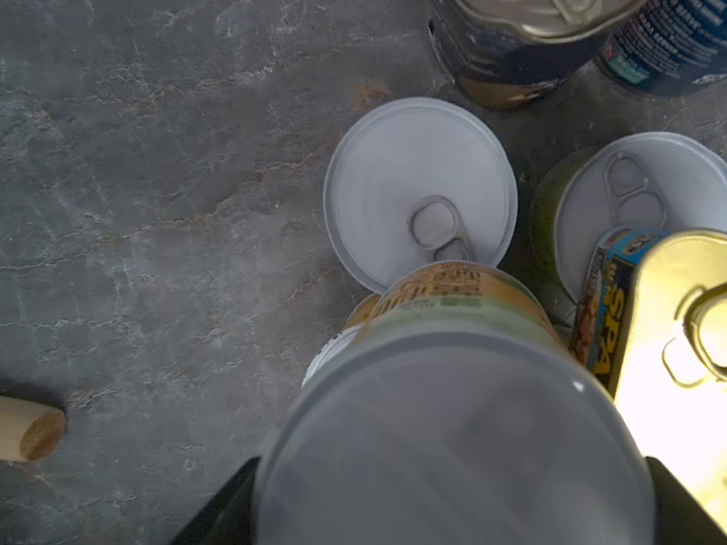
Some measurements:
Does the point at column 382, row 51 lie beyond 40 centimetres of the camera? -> No
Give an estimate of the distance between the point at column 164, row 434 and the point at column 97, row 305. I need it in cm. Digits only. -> 7.7
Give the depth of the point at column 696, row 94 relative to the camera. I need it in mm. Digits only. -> 185
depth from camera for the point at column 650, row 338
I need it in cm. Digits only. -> 10.8
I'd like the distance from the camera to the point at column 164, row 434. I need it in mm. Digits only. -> 278
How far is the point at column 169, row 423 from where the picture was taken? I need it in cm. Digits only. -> 27.6
